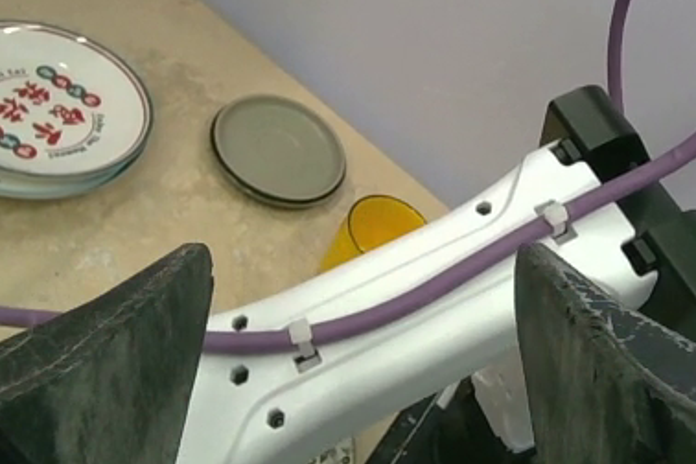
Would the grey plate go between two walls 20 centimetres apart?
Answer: Yep.
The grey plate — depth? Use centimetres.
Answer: 76.7 centimetres.
